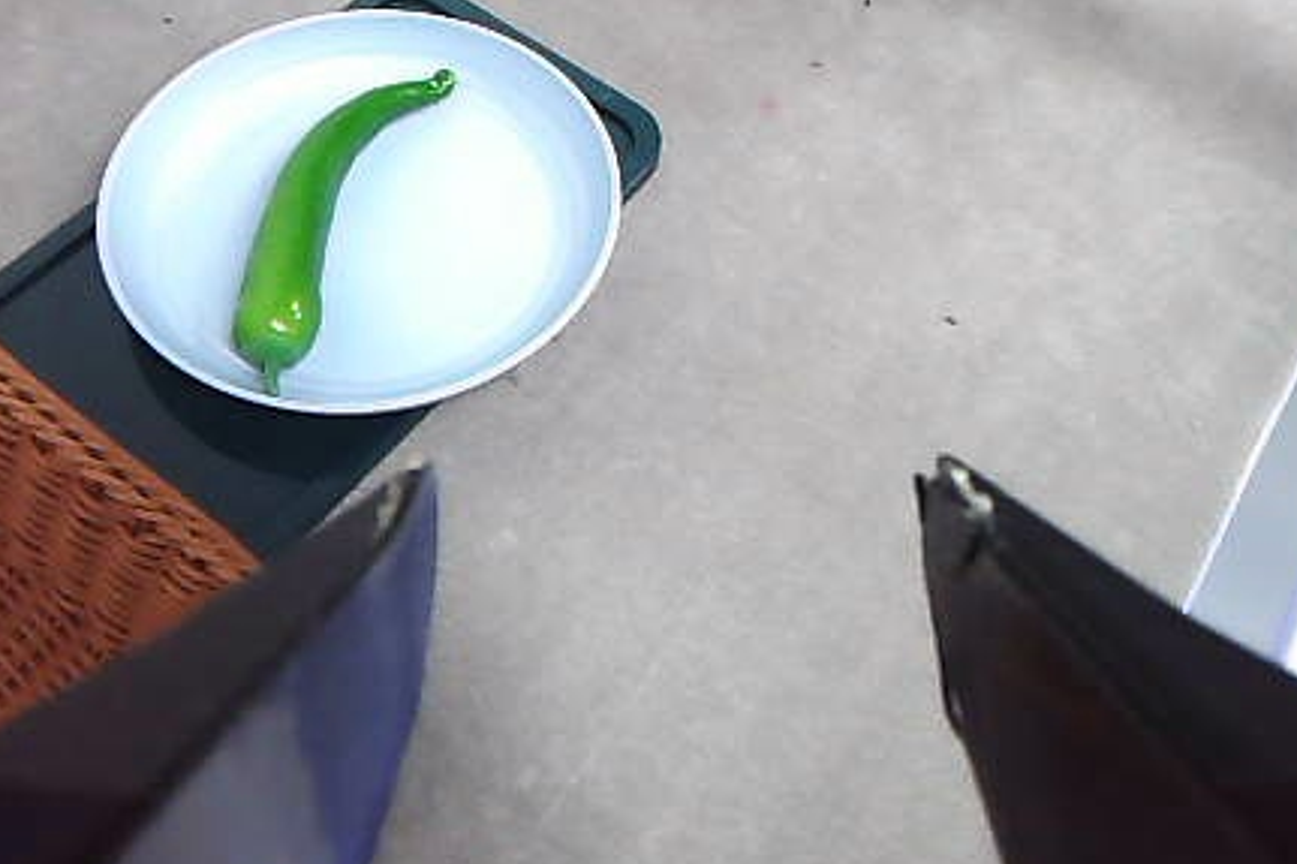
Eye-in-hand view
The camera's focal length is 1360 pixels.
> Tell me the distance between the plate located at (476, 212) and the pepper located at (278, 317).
about 10.5 cm
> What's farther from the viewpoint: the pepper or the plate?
the plate
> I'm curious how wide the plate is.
about 19.9 cm
